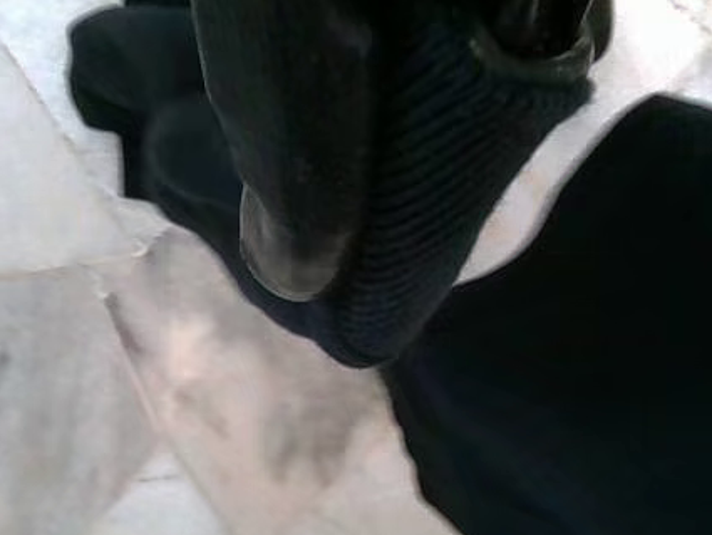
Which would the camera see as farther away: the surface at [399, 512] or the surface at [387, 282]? The surface at [399, 512]
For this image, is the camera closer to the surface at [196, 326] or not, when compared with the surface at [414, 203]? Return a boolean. False
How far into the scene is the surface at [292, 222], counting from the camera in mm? 68 millimeters
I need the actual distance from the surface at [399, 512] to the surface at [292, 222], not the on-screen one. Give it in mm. 737 millimeters
